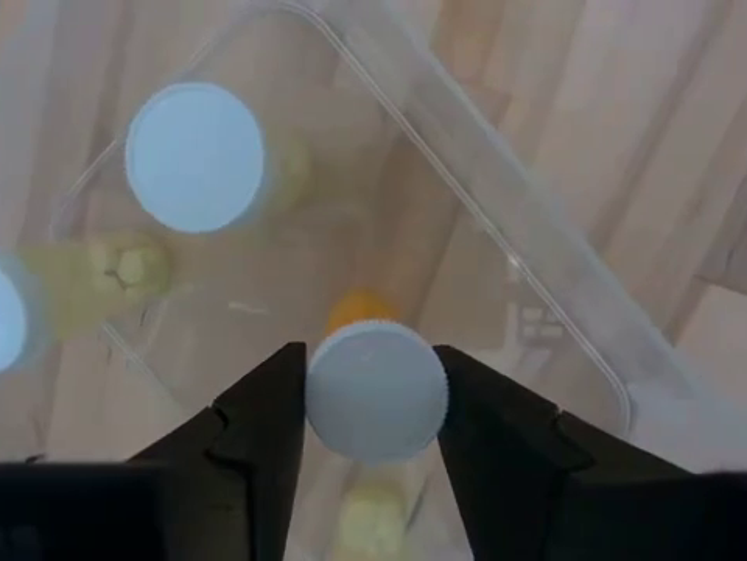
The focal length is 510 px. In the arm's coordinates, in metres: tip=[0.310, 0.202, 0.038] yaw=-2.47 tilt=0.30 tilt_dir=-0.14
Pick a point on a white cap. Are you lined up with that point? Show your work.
White cap: pixel (378, 388)
Spot straight below the gripper: (378, 373)
Error right in the picture ≈ 0.003 m
Error up in the picture ≈ 0.004 m
Picture right, in the arm's axes = (cos(yaw), sin(yaw)) = (cos(-2.47), sin(-2.47)) = (-0.783, -0.622)
Picture up, in the arm's axes = (-sin(yaw), cos(yaw)) = (0.622, -0.783)
Move = error right × picture right + error up × picture up = 0.003 × (-0.783, -0.622) + 0.004 × (0.622, -0.783) = (0.000, -0.005) m
Goal = tip + move = (0.310, 0.202) + (0.000, -0.005) = (0.310, 0.197) m
Length of the move = √(0.000² + (-0.005)²) = 0.005 m
Lined up (within 0.02 m)? 0.005 < 0.02, so yes
